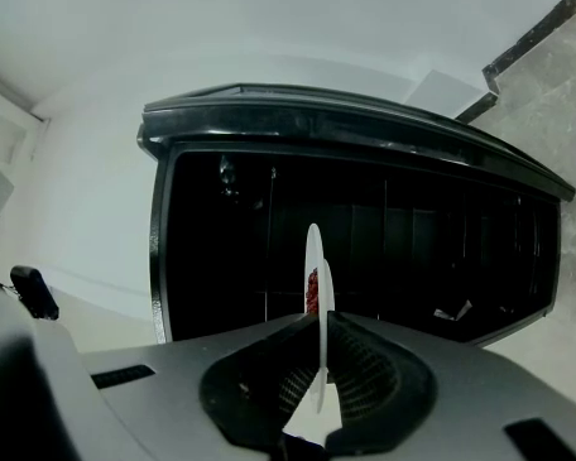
Distance of the fridge seen at column 422, row 246 from the lens? Use millimetres. A rough figure will do. Spell it out. Answer: Five hundred forty-four millimetres
distance from camera to the point at column 318, row 85? Use millimetres. A rough figure will do. Spell it out. Answer: Six hundred fifty-eight millimetres
Which is closer to where the photo was taken from, the point at column 349, row 46 or the point at column 169, row 113? Answer: The point at column 169, row 113
Give the 3D distance separating the point at column 291, row 142 and the fridge seen at column 422, row 246. Use millimetres. A rough figure will do. Spell it out. Answer: Five hundred sixty-eight millimetres
